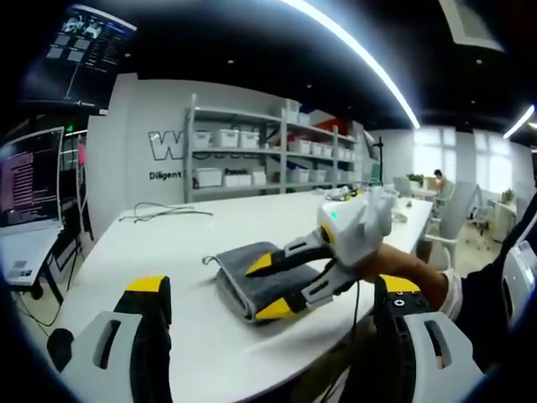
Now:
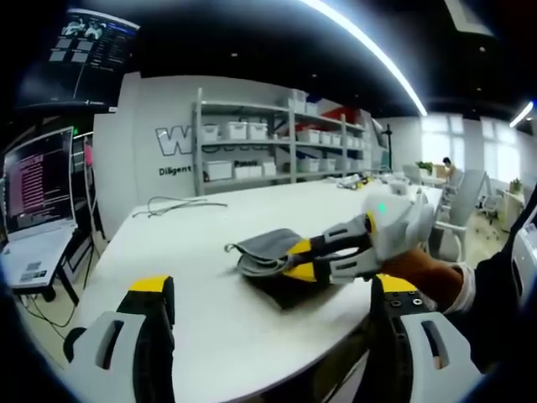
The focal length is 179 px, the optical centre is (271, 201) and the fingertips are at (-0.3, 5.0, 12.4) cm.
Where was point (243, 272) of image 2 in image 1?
[220, 285]
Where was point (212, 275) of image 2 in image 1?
[190, 287]
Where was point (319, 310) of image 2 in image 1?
[299, 325]
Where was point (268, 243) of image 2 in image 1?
[246, 256]
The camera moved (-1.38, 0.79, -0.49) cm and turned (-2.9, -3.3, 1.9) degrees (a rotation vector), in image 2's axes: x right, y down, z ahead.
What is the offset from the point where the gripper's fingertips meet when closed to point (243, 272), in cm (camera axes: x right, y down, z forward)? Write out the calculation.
Same point in image 1: (220, 285)
Lens distortion: too large to triangulate
Estimated depth ≈ 31.1 cm
Right of the camera ≈ -5.3 cm
Down from the camera ≈ 13.2 cm
Offset = (right, down, depth) - fingertips = (-5.3, 13.2, 31.1) - (-0.3, 5.0, 12.4) = (-5.0, 8.2, 18.7) cm
Between the fingers? no
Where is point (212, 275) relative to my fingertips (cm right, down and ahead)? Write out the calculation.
Same point in image 1: (190, 287)
Lens distortion: too large to triangulate
Estimated depth ≈ 33.9 cm
Right of the camera ≈ -12.5 cm
Down from the camera ≈ 15.7 cm
Offset = (right, down, depth) - fingertips = (-12.5, 15.7, 33.9) - (-0.3, 5.0, 12.4) = (-12.2, 10.7, 21.5) cm
Between the fingers? no
